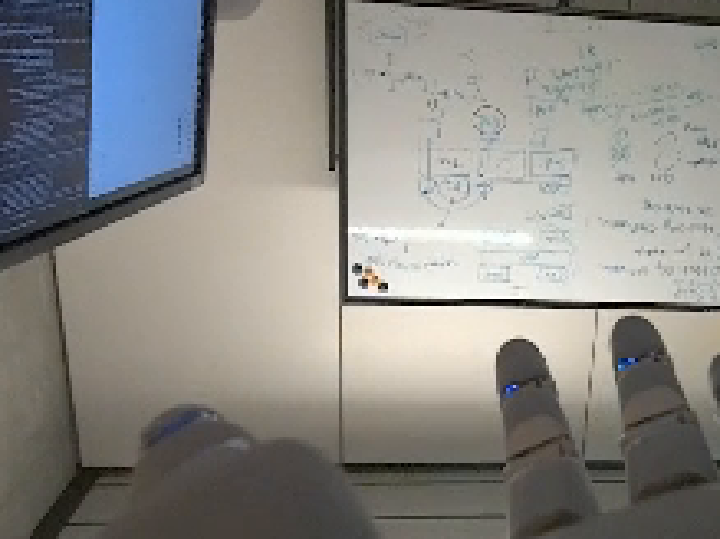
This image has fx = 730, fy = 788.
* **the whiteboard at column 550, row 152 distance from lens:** 2.01 m.
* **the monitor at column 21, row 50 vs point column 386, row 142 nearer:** The monitor at column 21, row 50.
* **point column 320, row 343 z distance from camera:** 2.50 m.
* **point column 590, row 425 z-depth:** 2.49 m.
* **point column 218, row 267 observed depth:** 2.45 m.
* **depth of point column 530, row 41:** 1.93 m.
